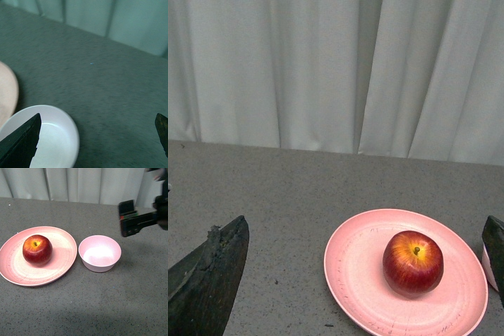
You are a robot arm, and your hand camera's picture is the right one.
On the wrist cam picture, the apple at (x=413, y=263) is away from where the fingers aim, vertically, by 20.1 cm down.
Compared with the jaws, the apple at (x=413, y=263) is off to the right.
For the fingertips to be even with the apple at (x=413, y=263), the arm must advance 16.4 cm.
